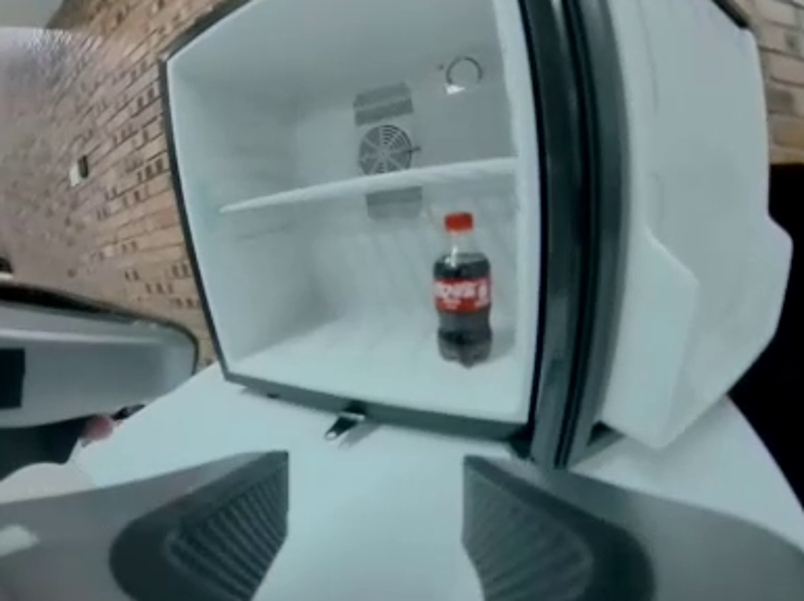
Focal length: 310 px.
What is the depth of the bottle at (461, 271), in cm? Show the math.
Real span ≈ 15.6 cm
Endpoints: (460, 213), (464, 363)
Span in the image = √((464 - 460)² + (363 - 213)²) = 150 px
Depth = focal length × real span / span in the image = 310 × 15.6 / 150 = 32.2 cm
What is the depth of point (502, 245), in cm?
40.3
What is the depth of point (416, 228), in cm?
45.2
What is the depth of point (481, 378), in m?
0.31
